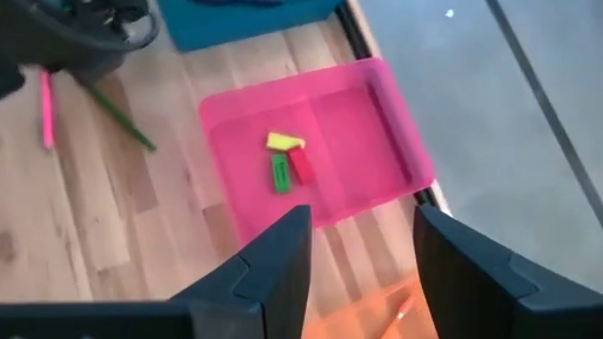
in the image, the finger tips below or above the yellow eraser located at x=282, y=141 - Below.
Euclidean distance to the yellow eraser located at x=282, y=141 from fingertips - 41.3 cm.
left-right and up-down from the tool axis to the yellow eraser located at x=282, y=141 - Left: 7.6 cm / down: 10.9 cm.
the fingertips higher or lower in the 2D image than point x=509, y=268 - Higher.
